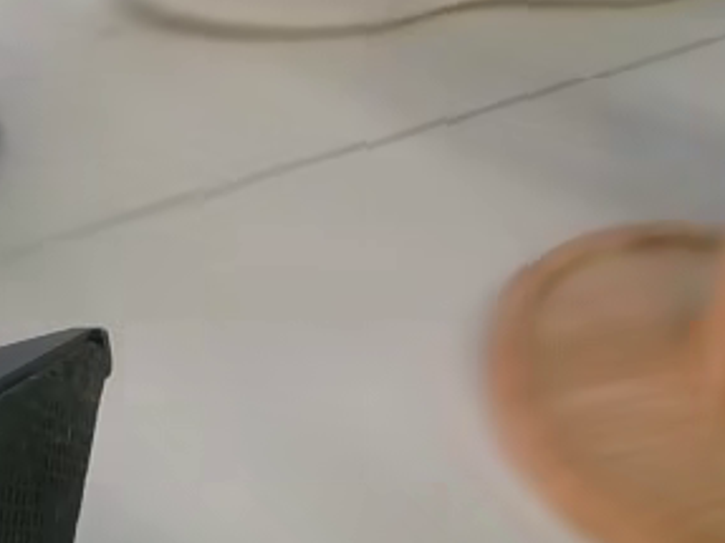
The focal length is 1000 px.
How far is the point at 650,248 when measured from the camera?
282 millimetres

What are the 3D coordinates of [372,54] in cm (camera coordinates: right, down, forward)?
(0.4, -8.5, 39.1)

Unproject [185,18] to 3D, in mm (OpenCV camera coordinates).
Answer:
(-69, -99, 392)

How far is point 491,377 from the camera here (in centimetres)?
24.3

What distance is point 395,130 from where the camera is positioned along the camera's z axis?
1.136 feet

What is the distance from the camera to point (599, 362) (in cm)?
24.6

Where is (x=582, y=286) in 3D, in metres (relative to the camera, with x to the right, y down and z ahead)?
(0.058, 0.004, 0.266)

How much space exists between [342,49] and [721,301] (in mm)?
211

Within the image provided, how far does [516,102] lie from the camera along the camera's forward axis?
36.8 centimetres

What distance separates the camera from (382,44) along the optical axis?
0.40m

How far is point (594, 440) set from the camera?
0.23 meters

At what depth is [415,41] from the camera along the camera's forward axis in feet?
1.32

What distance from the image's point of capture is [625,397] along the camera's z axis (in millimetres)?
237
